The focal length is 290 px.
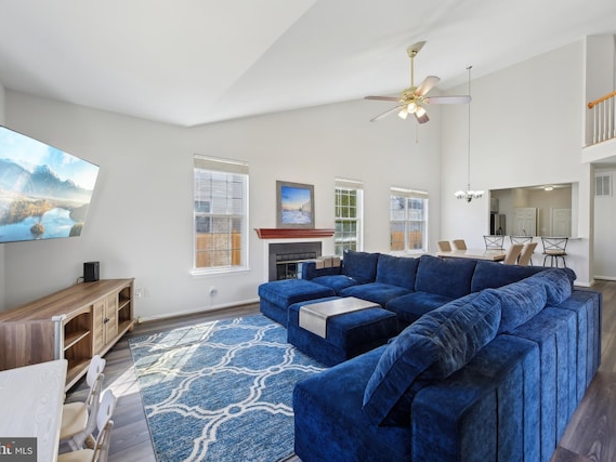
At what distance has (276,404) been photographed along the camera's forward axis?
209 cm

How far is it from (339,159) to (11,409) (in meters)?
5.39

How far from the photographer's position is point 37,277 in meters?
3.07

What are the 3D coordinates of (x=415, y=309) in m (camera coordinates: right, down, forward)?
(1.11, 0.82, 2.96)

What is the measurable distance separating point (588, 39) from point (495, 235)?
4388 millimetres

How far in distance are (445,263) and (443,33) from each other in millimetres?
3080

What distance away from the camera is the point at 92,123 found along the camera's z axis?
11.1 feet

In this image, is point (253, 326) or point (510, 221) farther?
point (510, 221)

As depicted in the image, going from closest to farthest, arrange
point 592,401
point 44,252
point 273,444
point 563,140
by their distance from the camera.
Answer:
point 273,444 < point 592,401 < point 44,252 < point 563,140

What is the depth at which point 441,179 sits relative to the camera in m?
8.16

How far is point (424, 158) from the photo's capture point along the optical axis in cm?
765

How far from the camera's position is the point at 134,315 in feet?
12.1

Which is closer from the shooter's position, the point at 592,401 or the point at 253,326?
the point at 592,401

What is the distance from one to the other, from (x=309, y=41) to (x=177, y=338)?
335cm

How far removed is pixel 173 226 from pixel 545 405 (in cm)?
405

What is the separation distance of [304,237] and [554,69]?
21.5 ft

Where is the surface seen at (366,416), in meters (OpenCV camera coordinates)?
(0.25, 0.78, 1.21)

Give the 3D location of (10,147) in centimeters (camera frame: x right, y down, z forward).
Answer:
(-204, -57, 198)

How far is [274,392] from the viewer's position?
7.29 feet

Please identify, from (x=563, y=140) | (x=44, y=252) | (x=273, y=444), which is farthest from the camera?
(x=563, y=140)

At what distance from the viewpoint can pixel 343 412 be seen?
129cm

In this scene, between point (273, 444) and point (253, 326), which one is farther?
point (253, 326)

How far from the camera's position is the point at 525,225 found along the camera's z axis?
8.71 meters
